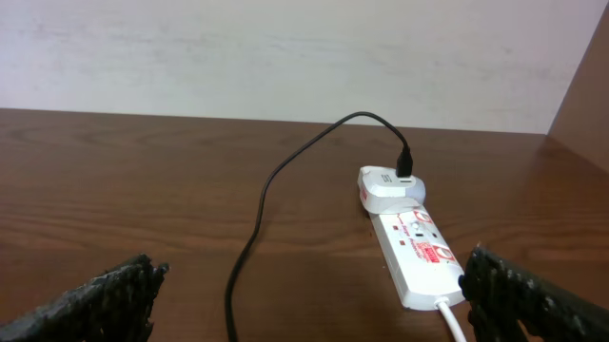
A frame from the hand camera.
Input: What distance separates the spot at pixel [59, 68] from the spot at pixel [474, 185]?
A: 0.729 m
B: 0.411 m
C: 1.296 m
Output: A
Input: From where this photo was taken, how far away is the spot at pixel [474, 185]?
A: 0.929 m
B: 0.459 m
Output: B
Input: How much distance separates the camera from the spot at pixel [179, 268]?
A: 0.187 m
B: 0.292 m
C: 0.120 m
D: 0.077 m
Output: B
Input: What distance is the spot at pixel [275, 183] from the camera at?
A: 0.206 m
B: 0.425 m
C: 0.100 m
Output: B
